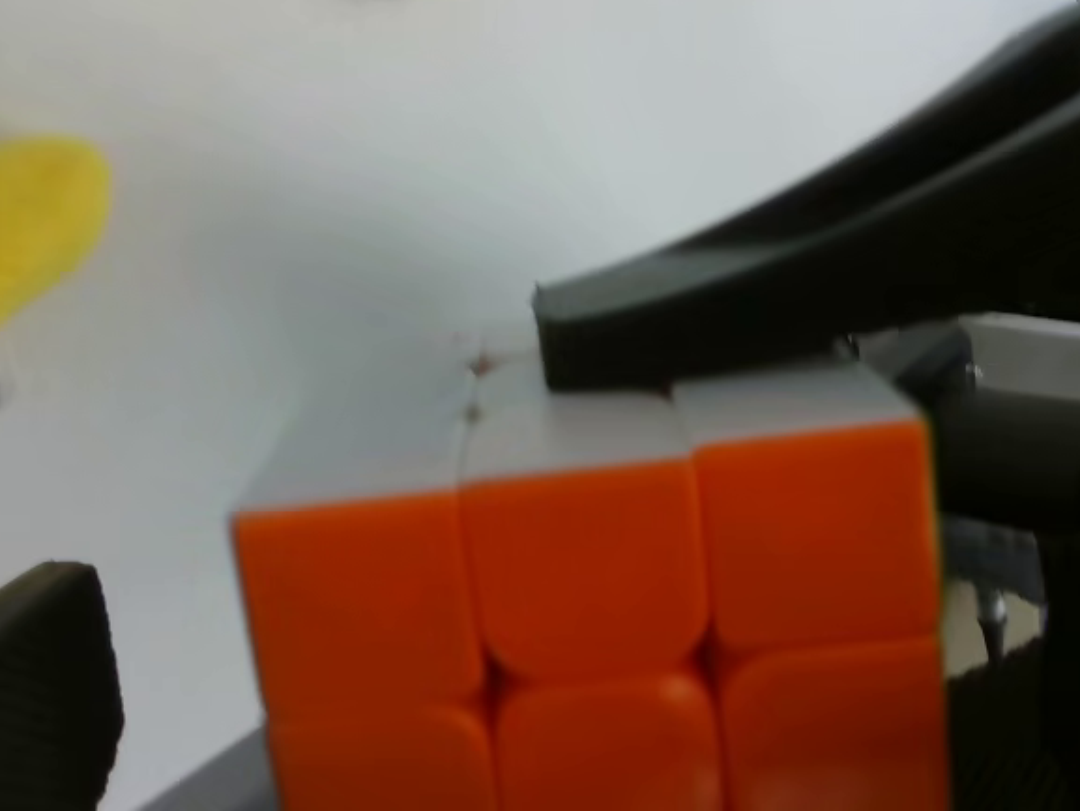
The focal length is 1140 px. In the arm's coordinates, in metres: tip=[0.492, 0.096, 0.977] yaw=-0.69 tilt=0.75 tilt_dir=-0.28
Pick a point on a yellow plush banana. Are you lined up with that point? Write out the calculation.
Yellow plush banana: pixel (25, 203)
Spot straight below the gripper: (579, 629)
Error right in the image: about 0.008 m, after correcting for the viewing angle (in raw pixels, the point is left of the landing spot)
Error up in the image: about 0.048 m
Image right, in the arm's axes = (cos(yaw), sin(yaw)) = (cos(-0.69), sin(-0.69)) = (0.771, -0.637)
Image up, in the arm's axes = (-sin(yaw), cos(yaw)) = (0.637, 0.771)
Move = error right * image right + error up * image up = 0.008 * (0.771, -0.637) + 0.048 * (0.637, 0.771) = (0.037, 0.032) m
New position = tip + move = (0.492, 0.096) + (0.037, 0.032) = (0.529, 0.128) m
Distance to move = sqrt(0.037^2 + 0.032^2) = 0.049 m
Lined up (within 0.02 m)? 0.049 >= 0.02, so no
